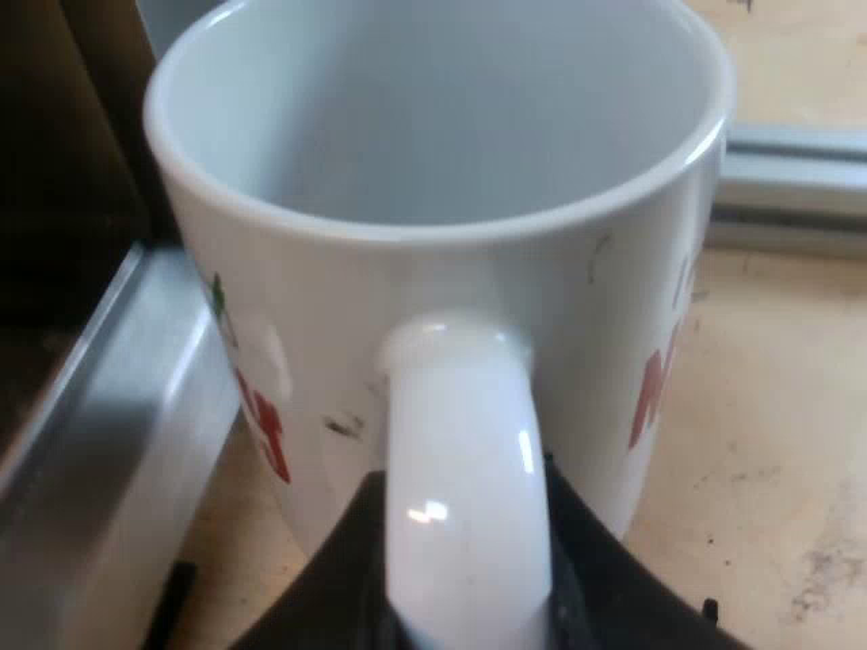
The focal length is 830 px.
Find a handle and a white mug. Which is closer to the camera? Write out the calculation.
Handle: pixel (468, 545), depth ≈ 8.1 cm
White mug: pixel (440, 202), depth ≈ 18.6 cm
Compare the depths: 8.1 < 18.6
Closer: handle
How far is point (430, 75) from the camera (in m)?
0.168
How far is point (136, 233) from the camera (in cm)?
22.7
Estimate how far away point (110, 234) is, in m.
0.228
